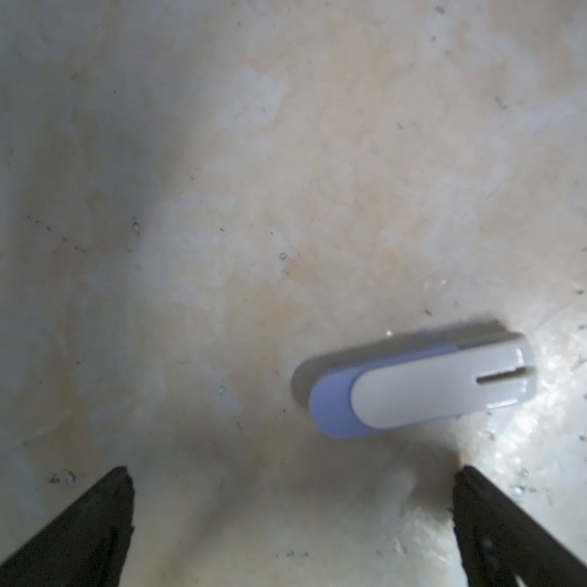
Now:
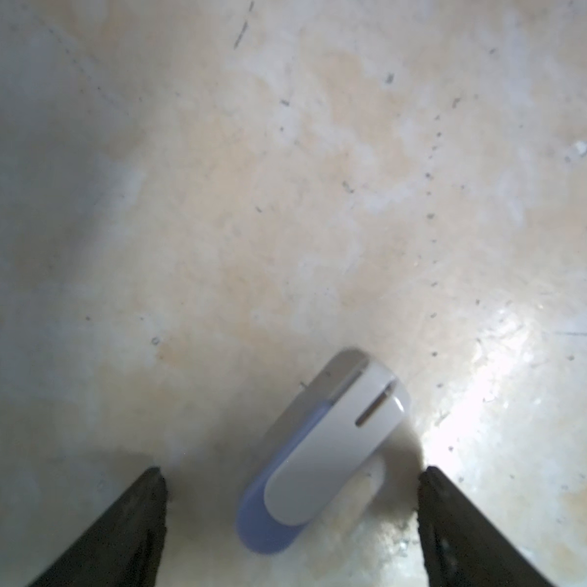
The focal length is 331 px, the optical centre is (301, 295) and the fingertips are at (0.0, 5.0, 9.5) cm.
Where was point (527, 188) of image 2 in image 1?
out of view
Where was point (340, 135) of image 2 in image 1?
[499, 44]
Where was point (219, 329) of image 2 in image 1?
[346, 249]
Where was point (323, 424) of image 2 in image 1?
[442, 360]
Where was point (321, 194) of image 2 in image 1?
[470, 110]
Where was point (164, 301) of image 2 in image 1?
[295, 217]
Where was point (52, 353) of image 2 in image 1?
[187, 261]
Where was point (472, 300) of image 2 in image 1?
out of view
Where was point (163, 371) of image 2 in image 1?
[288, 286]
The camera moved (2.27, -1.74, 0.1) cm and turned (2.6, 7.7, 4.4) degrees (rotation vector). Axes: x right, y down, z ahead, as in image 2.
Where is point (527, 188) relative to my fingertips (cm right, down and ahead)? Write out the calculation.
In image 1: out of view, so can't triangulate
Depth by eye: about 9.1 cm
Right of the camera: about 6.3 cm
Down from the camera: about -2.8 cm
From the fingertips = (right, down, depth) - fingertips = (6.3, -2.8, 9.1) - (0.0, 5.0, 9.5) = (6.3, -7.8, -0.4) cm
Between the fingers? no
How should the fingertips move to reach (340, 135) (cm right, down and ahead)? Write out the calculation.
In image 1: (499, 44)
Lens distortion: small
Without the rotation = (499, 44) rotated by (-2.6, -7.7, -4.4) degrees = (421, 70)
Disparity in x = 421 - 340 = 81 px
Pixels from centre = 421 - 301 = 120 px
Depth = (focal length * move right - pixels from centre * move ahead) / disparity = (331 * 2.27 - 120 * 0.1) / 81 = (751.37 - 12) / 81 = 739.37 / 81 = 9.1 cm
Right of the camera: about 1.1 cm
Down from the camera: about -4.2 cm
From the fingertips = (right, down, depth) - fingertips = (1.1, -4.2, 9.1) - (0.0, 5.0, 9.5) = (1.1, -9.2, -0.4) cm
Between the fingers? no
